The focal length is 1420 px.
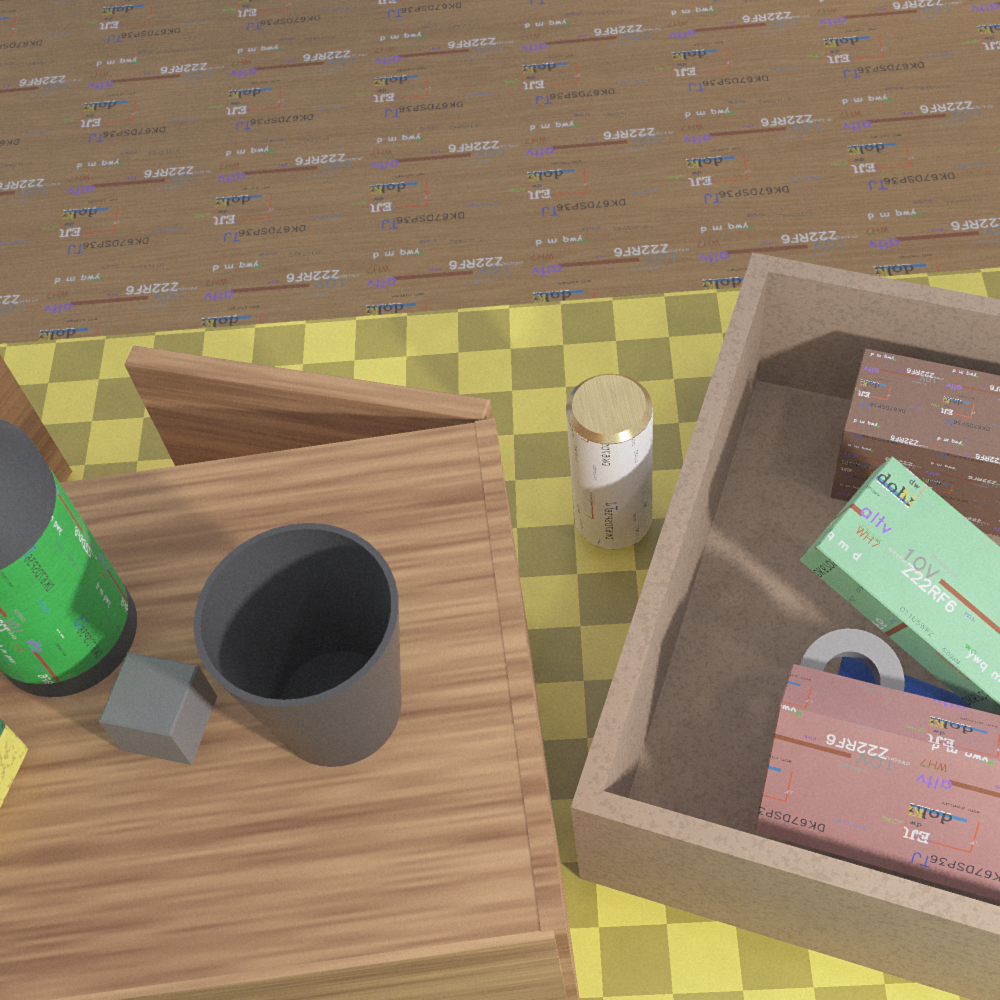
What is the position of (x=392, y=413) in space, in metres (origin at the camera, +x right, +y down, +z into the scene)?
(-0.058, -0.046, 0.758)

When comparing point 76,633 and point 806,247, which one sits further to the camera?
point 806,247

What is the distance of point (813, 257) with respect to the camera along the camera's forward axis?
1966 mm

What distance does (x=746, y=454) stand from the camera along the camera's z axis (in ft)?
3.251

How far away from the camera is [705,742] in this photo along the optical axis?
879mm

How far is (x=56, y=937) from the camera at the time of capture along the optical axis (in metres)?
0.612

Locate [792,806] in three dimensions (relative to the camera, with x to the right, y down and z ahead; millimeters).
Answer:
(158, 166, 766)

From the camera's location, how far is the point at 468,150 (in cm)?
213.9

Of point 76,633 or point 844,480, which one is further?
point 844,480

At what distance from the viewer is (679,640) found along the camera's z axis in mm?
918

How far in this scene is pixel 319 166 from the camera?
2149 millimetres

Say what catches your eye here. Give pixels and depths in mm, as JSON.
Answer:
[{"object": "can", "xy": [611, 459], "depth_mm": 866}]

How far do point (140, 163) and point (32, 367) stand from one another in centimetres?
118.4

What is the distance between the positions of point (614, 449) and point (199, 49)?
1.719m

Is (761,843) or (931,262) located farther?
(931,262)

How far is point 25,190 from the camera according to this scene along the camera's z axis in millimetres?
2177

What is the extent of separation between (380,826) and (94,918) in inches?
5.09

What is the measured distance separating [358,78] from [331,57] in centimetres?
7.2
